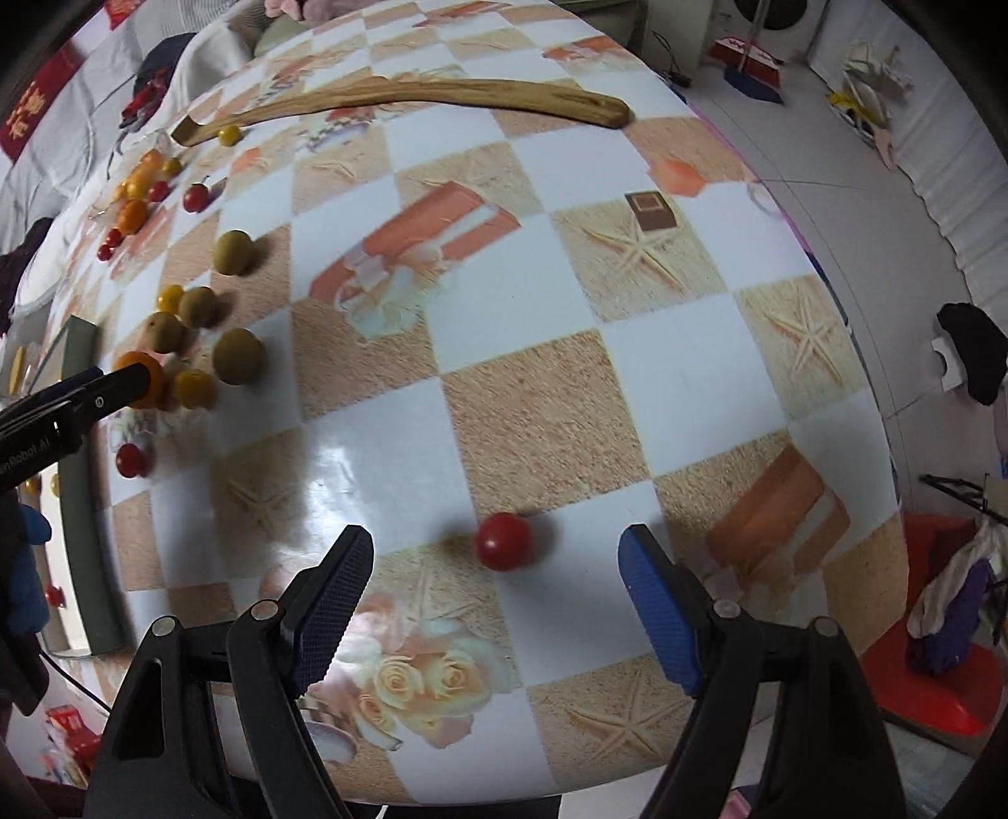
Q: open gripper how much for the red cherry tomato at x=505, y=535?
1. 19 millimeters 2. 34 millimeters
A: 1. 19 millimeters
